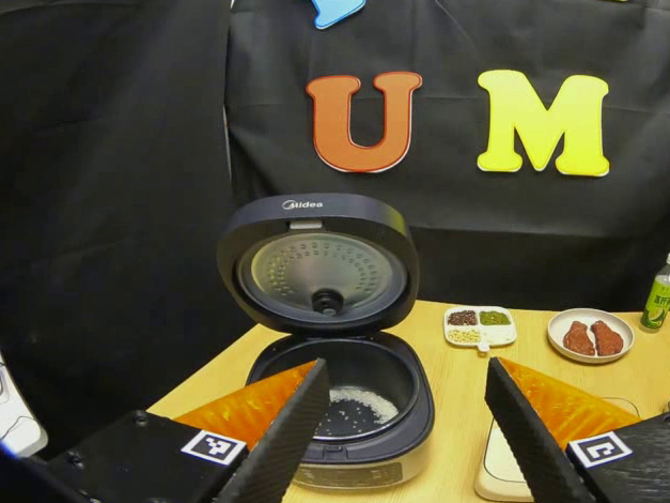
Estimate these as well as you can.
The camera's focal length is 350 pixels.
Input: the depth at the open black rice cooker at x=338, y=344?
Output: about 447mm
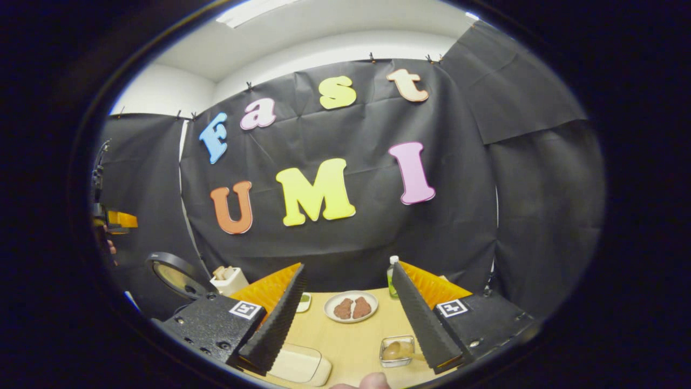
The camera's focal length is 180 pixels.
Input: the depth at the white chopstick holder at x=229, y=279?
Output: about 532mm
